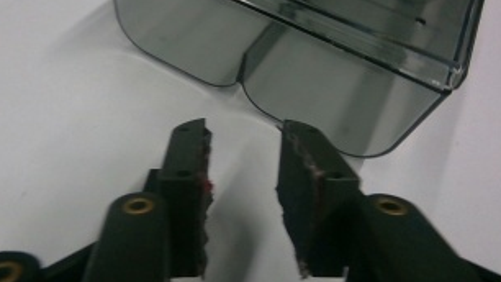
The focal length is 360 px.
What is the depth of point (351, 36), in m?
0.103
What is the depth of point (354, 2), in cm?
19.0
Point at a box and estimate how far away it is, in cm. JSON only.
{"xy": [329, 23], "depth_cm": 10.4}
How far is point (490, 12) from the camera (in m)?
0.204
